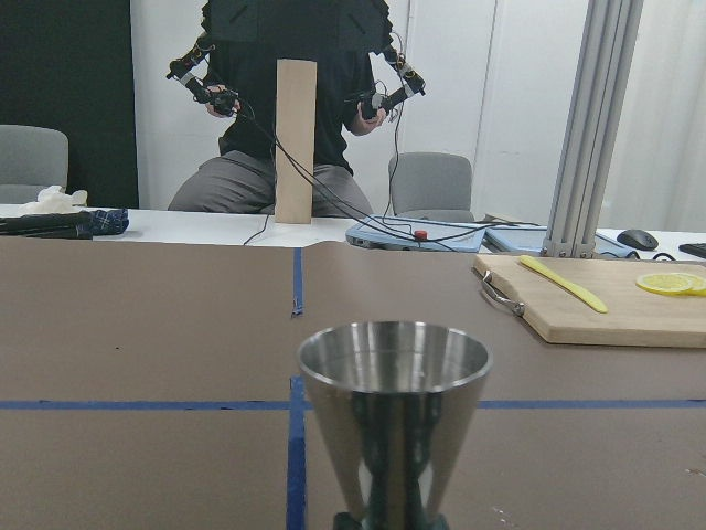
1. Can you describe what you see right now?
A shiny metal cup is close to you over a brown-covered table marked with blue tape, with a cutting board holding lemon slices on the right and a seated person holding robotic controllers in the background.
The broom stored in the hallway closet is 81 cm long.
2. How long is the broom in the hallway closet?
81 cm.
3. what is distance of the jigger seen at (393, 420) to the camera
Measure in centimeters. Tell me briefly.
16.0 cm or so.
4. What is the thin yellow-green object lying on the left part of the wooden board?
It looks like a knife.
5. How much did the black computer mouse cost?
I can't tell from the image.
